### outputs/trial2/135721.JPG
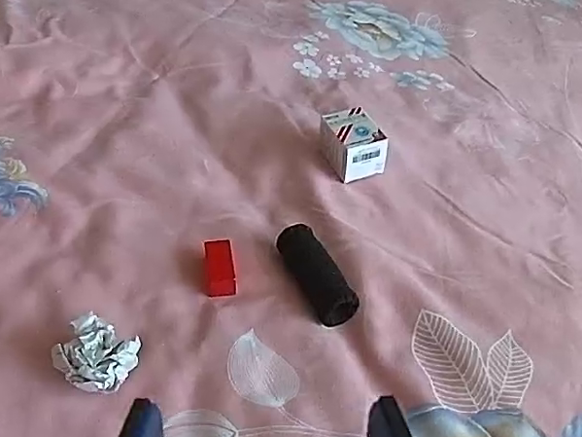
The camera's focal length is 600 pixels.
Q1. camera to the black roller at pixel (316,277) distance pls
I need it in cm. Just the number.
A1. 45.3

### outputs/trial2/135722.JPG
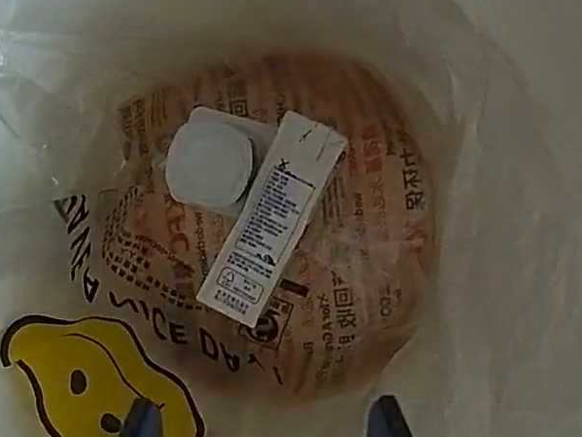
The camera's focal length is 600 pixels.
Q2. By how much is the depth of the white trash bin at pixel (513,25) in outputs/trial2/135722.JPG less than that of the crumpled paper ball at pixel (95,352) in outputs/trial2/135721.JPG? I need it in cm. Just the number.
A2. 25.8

